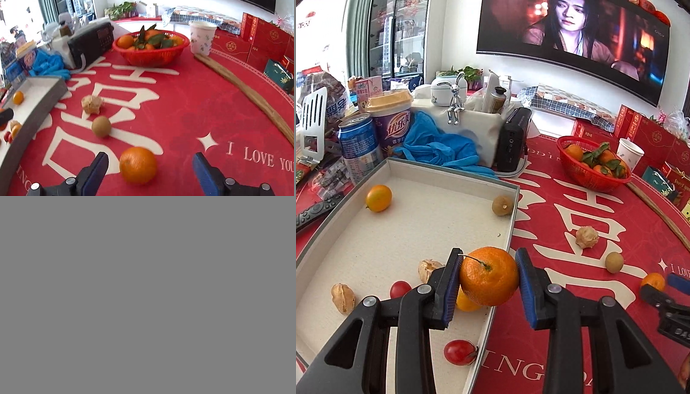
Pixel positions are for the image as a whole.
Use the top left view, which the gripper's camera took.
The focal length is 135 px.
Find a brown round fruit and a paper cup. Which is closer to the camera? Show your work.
Brown round fruit: at (101, 126), depth ≈ 15.5 cm
Paper cup: at (202, 38), depth ≈ 26.0 cm
Compare the depths: 15.5 < 26.0
Closer: brown round fruit
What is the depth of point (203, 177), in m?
0.08
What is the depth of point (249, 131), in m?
0.15
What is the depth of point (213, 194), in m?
0.07
